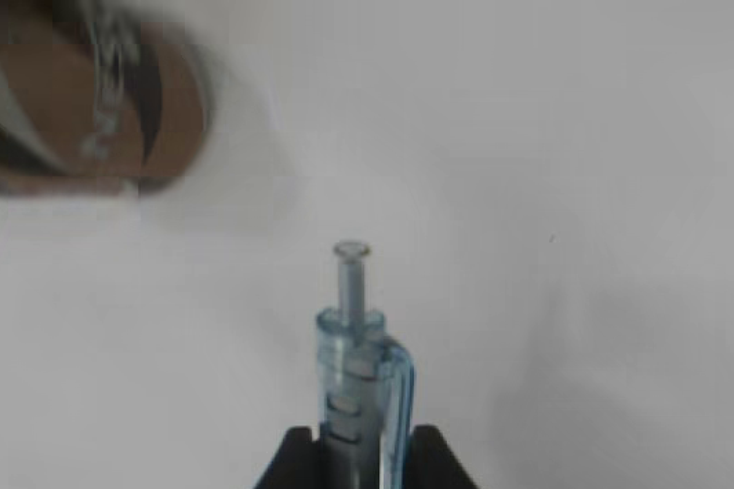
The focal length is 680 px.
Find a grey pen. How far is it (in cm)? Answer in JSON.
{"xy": [366, 371], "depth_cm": 10.2}
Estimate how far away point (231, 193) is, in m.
0.229
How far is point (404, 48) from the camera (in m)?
0.208
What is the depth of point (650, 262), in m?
0.205
